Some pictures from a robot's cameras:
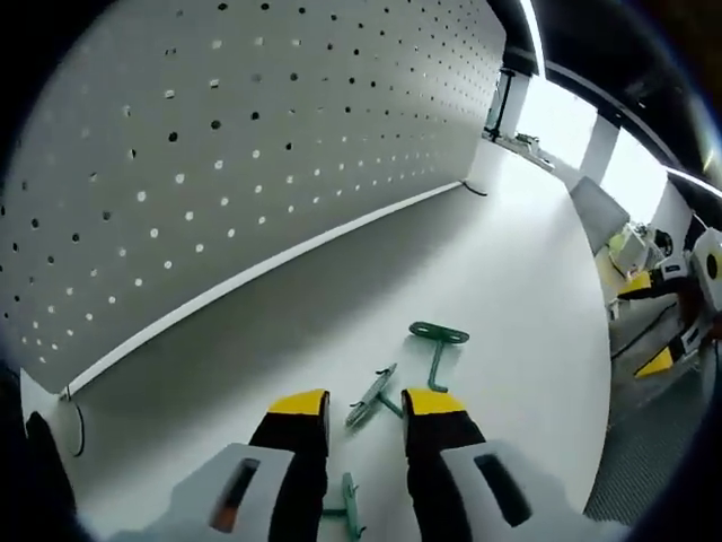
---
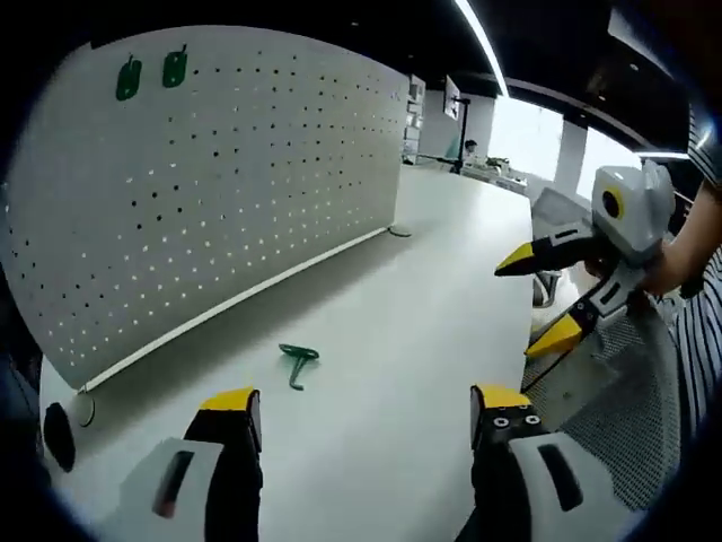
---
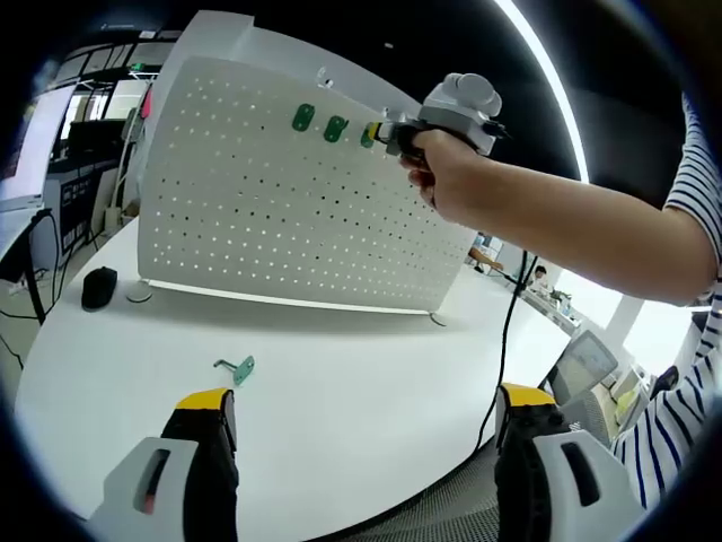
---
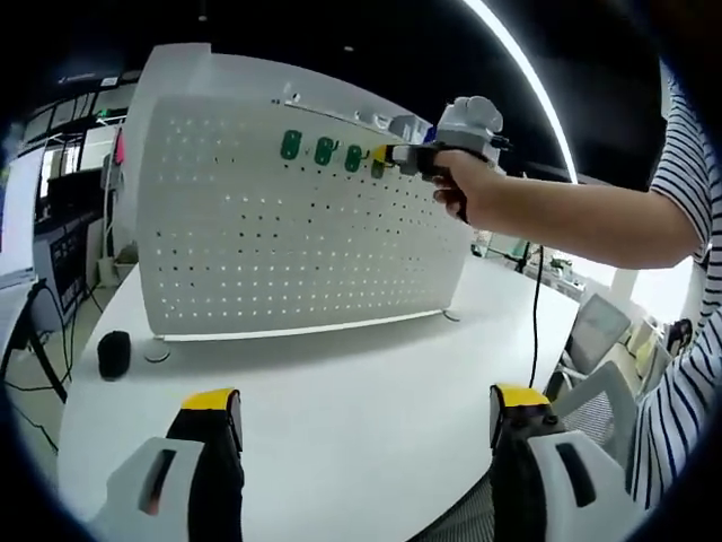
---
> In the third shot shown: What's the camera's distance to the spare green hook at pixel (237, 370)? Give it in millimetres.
228 millimeters
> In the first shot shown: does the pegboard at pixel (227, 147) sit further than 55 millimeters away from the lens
yes
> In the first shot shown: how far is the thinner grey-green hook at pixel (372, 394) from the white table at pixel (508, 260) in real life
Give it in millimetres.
245 millimeters
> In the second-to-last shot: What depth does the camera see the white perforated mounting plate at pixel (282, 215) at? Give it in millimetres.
350 millimeters
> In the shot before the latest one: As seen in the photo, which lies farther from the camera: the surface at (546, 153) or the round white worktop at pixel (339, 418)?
the surface at (546, 153)
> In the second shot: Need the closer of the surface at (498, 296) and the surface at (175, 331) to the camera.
the surface at (175, 331)
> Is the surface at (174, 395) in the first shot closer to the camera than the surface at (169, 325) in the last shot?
yes
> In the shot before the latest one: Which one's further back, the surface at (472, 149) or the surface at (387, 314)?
the surface at (387, 314)
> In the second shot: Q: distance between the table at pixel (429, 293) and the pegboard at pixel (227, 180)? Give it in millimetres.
324 millimeters
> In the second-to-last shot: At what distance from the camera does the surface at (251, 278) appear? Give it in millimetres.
375 millimeters
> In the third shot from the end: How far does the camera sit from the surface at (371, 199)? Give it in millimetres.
466 millimeters
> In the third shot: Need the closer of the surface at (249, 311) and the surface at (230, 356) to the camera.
the surface at (230, 356)
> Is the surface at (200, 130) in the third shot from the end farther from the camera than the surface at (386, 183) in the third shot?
no
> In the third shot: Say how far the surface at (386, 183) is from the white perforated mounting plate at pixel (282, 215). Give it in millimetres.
188 millimeters
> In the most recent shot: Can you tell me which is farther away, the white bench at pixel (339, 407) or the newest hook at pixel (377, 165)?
the newest hook
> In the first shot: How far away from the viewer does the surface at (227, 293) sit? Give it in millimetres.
172 millimeters
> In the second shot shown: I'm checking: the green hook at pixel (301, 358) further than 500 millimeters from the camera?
no
